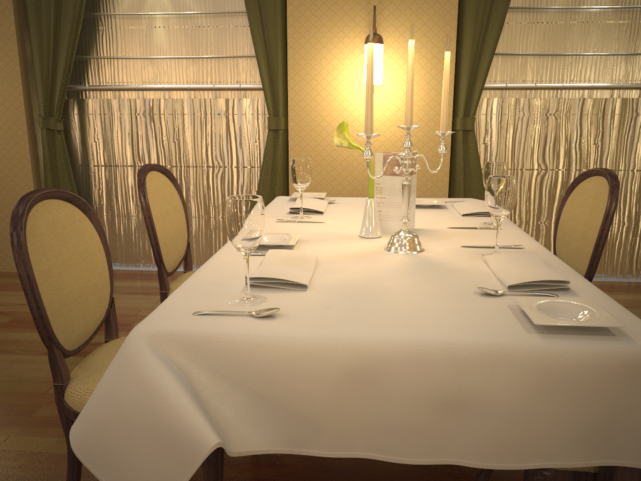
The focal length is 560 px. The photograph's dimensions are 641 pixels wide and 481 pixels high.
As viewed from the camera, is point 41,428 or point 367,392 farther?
point 41,428

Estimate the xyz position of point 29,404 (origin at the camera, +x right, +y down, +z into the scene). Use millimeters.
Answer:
(-1185, 666, 2257)

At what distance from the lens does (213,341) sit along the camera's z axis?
1.04 m

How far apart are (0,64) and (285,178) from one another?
82.3 inches

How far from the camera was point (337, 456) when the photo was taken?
1.06 metres

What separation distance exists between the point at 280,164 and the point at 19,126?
6.07ft

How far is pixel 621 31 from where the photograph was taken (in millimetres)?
3647

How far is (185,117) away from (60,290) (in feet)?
8.88

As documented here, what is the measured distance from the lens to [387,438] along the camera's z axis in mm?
1041

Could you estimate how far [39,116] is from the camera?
3.87 meters

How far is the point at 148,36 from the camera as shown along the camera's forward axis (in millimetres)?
3898

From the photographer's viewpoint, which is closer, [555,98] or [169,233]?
[169,233]

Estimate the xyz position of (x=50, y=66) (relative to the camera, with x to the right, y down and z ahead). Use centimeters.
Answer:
(-185, -119, 379)

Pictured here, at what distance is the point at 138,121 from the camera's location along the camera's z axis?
399 cm

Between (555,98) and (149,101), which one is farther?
(149,101)

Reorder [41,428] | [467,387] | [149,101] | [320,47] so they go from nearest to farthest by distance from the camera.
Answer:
[467,387] → [41,428] → [320,47] → [149,101]

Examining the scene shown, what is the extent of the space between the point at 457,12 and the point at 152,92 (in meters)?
2.17

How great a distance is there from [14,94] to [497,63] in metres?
3.32

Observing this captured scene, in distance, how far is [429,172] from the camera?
3.72 m

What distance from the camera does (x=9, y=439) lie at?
2.01 m

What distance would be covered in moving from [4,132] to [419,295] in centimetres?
371

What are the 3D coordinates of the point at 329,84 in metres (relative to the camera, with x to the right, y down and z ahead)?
(0.06, -1.03, 3.65)

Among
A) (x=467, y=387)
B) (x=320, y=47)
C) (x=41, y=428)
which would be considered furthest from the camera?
(x=320, y=47)
